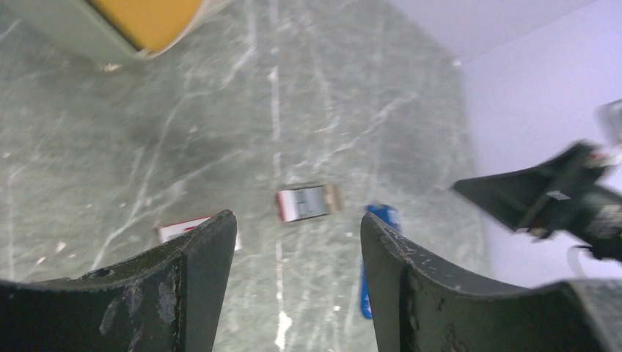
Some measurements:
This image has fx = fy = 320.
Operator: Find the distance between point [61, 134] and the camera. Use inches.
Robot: 9.4 in
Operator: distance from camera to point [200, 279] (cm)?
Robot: 9.9 cm
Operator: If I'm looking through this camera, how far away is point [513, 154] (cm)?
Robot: 77.4 cm
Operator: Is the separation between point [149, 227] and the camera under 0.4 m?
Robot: Yep
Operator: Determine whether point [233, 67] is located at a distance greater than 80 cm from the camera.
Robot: Nope
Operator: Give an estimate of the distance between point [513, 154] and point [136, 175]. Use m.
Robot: 0.824 m
